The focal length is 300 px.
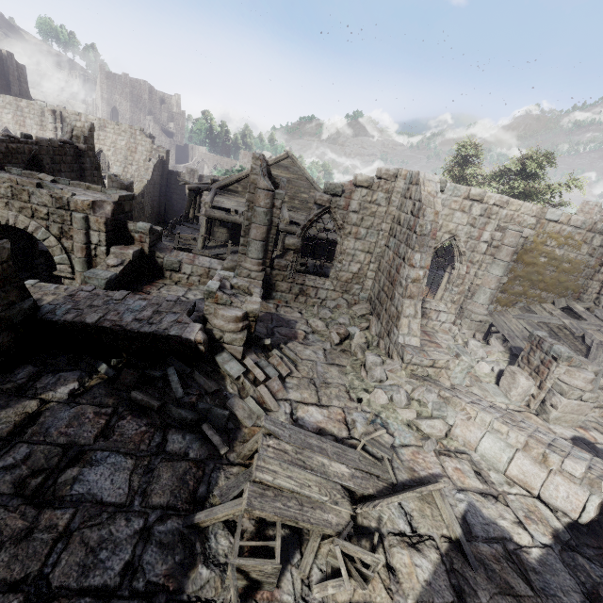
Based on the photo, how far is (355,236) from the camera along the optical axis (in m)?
12.2

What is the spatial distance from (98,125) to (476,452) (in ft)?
129

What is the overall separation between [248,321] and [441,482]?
5.17m

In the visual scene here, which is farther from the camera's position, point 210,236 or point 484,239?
point 210,236

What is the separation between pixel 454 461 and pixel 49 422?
816 centimetres

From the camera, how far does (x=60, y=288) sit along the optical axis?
7793 millimetres

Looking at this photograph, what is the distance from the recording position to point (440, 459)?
667 centimetres

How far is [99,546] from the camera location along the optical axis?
3.93m

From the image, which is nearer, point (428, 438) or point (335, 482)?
point (335, 482)

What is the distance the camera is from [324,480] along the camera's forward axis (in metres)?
4.95

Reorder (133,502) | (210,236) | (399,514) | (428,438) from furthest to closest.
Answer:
(210,236) > (428,438) > (399,514) > (133,502)

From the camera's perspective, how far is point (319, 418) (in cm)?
698

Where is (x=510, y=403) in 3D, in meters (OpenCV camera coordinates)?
(6.45, 3.16, 9.31)

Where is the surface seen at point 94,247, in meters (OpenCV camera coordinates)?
(-7.36, -1.93, 10.73)

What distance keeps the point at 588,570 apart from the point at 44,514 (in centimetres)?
858

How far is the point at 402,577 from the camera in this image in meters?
4.39

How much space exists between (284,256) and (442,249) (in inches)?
731

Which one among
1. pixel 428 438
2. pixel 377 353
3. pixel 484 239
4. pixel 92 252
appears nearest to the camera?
pixel 428 438

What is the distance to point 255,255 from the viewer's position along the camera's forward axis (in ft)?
38.2

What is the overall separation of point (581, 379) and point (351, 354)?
6390mm

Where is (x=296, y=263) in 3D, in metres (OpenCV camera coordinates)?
(-0.22, -1.61, 12.69)

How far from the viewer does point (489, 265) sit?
12.7 m
